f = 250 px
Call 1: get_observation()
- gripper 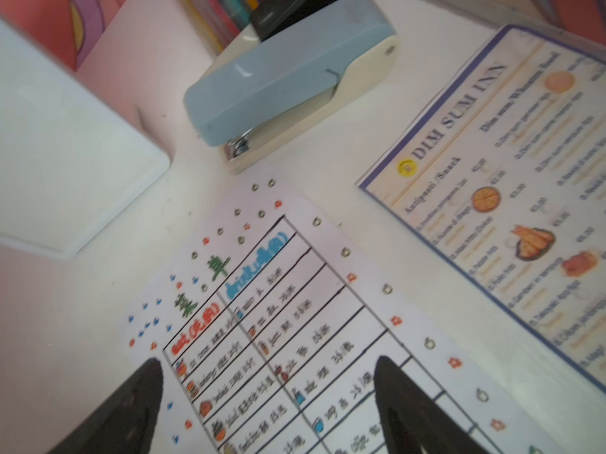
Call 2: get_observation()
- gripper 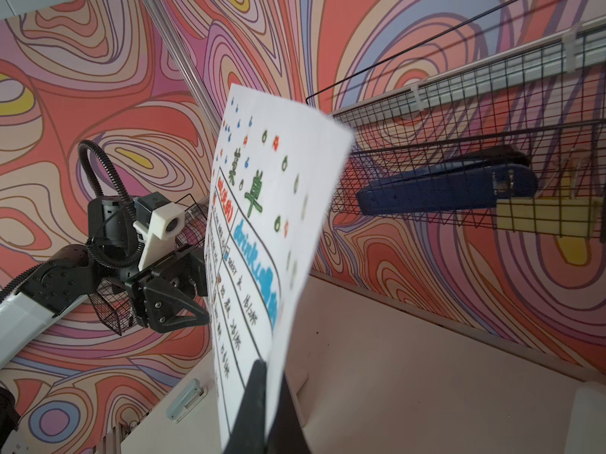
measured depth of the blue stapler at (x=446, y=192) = 285 mm
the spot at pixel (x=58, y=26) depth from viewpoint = 545 mm
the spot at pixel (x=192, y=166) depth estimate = 781 mm
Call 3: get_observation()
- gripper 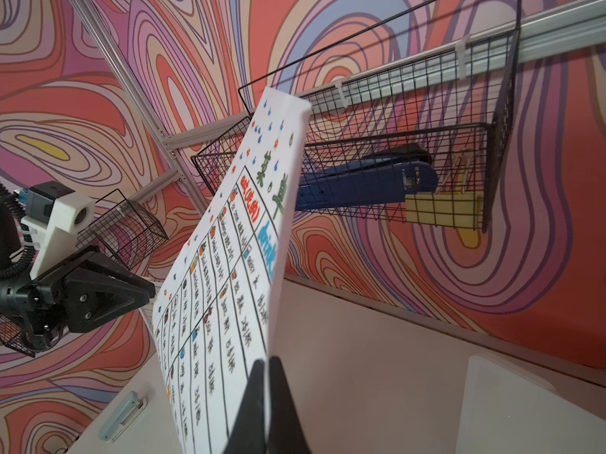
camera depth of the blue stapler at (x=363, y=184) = 284 mm
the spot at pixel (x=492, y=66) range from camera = 276 mm
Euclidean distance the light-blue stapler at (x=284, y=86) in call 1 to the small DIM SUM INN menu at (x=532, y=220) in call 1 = 173 mm
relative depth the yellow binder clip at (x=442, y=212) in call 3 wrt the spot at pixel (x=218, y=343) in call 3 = 84 mm
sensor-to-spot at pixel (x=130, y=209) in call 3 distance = 681 mm
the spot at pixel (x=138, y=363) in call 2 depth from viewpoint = 731 mm
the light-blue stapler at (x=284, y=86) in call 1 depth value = 175 mm
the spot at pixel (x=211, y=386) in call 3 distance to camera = 135 mm
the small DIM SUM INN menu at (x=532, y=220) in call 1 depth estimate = 173 mm
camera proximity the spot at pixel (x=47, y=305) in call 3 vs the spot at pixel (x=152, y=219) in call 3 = the spot at pixel (x=47, y=305) in call 3
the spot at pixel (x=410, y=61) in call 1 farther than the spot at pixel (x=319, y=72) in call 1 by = 29 mm
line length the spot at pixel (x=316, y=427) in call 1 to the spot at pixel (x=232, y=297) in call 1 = 103 mm
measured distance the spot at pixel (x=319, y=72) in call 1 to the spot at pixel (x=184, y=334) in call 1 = 219 mm
